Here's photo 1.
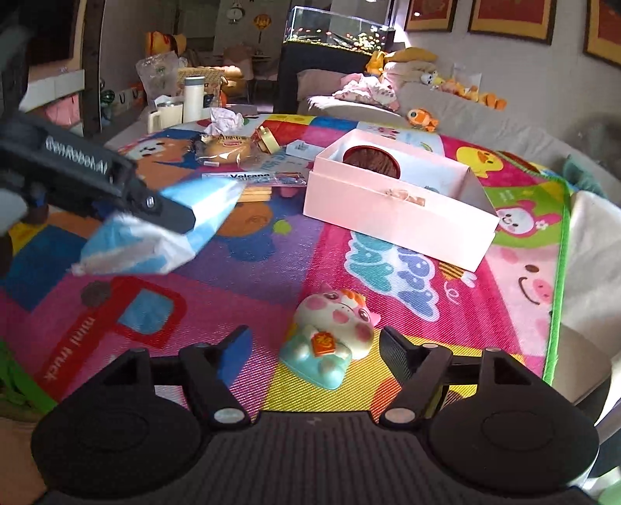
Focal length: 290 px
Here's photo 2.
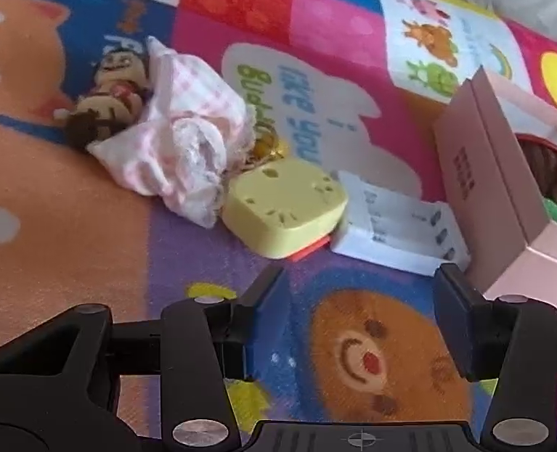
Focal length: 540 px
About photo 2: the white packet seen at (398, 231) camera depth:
27 cm
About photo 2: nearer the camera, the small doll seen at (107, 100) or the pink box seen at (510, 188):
The small doll
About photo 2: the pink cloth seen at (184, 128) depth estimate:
21 cm
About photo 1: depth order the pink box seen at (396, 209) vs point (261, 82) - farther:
Point (261, 82)
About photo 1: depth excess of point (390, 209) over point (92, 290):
9 cm
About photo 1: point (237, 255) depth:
24 cm
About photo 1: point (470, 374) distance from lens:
8 cm
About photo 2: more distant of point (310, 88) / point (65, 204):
Point (310, 88)
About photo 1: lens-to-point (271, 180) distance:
32 cm
